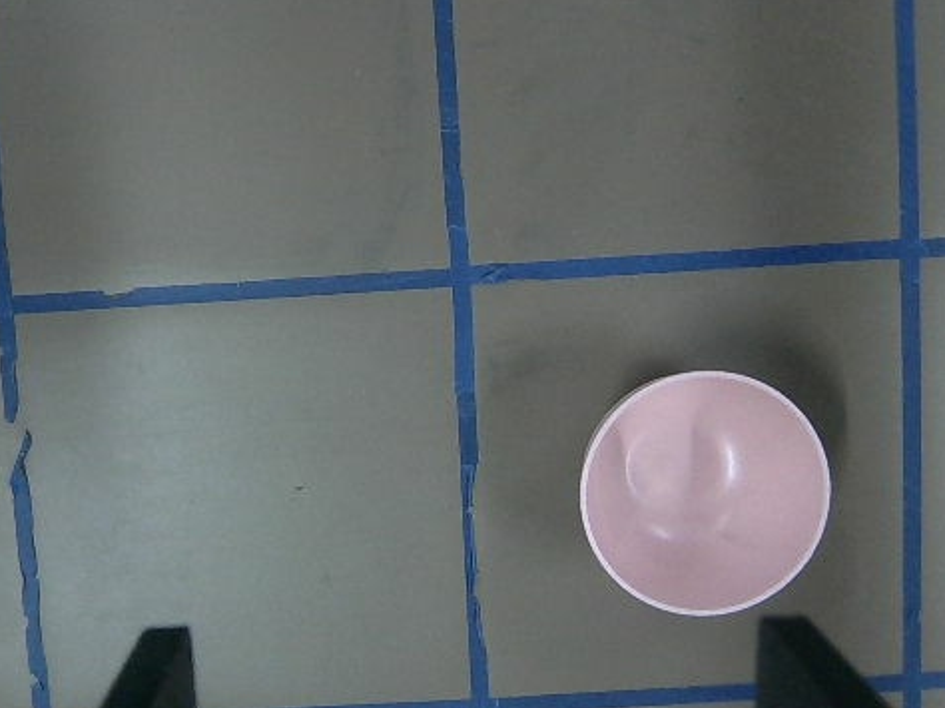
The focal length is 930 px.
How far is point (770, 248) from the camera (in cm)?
48.9
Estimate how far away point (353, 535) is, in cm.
50.6
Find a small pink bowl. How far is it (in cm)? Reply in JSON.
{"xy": [704, 491], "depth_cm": 49.7}
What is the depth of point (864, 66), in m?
0.478
